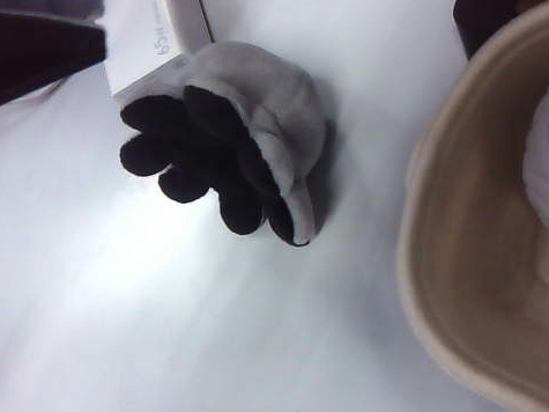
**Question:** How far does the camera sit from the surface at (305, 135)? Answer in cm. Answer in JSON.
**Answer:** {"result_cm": 19.5}

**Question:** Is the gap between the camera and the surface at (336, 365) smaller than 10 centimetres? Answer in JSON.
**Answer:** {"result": false}

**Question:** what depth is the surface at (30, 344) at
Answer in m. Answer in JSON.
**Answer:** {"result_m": 0.289}

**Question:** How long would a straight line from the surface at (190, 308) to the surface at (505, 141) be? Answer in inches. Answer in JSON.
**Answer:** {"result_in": 6.1}

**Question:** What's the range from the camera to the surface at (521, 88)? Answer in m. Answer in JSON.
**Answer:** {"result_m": 0.158}

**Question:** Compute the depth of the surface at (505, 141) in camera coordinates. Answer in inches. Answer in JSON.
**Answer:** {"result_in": 6.6}

